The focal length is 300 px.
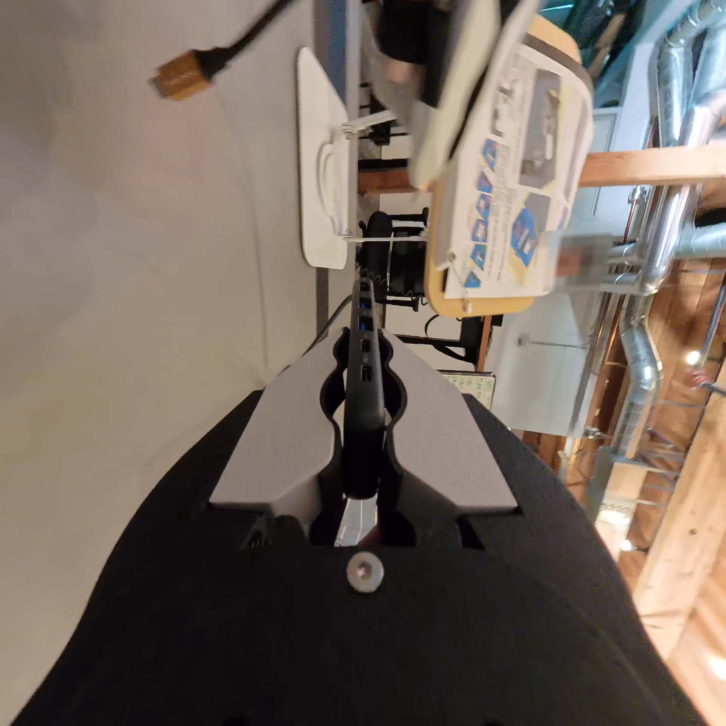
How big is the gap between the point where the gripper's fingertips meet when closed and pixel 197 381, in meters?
0.15

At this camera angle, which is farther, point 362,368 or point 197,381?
point 197,381

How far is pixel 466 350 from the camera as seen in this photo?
6.008 feet

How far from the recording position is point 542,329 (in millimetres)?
4218

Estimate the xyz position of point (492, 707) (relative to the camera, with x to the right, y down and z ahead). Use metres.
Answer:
(0.016, 0.042, 0.038)

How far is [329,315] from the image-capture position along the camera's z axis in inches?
19.10

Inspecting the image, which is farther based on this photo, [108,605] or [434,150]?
[434,150]

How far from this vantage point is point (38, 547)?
0.15 metres

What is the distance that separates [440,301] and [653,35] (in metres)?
4.42

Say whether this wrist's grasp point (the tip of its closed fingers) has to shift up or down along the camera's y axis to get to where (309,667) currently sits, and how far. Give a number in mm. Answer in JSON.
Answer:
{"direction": "down", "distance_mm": 55}

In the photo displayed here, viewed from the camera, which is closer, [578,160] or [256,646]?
[256,646]

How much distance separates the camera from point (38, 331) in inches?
5.44

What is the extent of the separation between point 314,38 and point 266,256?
276mm

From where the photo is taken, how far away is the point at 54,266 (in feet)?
0.46

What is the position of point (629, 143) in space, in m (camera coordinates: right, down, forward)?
(2.635, -2.167, 3.013)

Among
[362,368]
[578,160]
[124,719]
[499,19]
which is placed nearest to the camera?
[124,719]

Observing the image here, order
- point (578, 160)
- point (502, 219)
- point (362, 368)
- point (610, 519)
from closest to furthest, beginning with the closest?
point (362, 368)
point (502, 219)
point (578, 160)
point (610, 519)

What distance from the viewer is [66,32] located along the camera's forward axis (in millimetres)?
138

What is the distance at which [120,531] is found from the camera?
0.19m

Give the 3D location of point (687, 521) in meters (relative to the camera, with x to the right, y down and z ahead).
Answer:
(2.770, 1.353, 2.599)

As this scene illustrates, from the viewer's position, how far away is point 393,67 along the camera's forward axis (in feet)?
0.51

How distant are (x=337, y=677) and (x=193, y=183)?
0.868ft

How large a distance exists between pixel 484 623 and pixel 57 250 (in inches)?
8.22

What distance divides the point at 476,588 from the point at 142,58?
0.28 metres

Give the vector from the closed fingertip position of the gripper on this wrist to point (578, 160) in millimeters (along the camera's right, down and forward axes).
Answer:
(349, -313, 342)

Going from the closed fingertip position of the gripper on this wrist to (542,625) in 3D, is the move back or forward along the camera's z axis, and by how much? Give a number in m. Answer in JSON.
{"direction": "back", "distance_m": 0.108}
